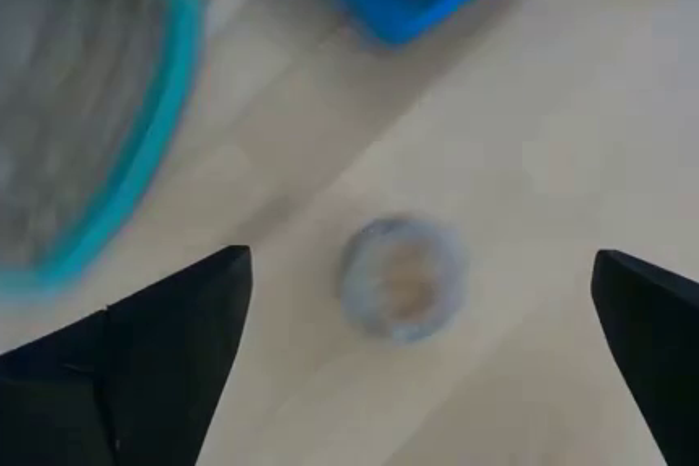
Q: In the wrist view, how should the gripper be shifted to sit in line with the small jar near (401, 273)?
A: That's 1 mm left and 30 mm down.
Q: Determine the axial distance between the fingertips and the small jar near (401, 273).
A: Approx. 50 mm.
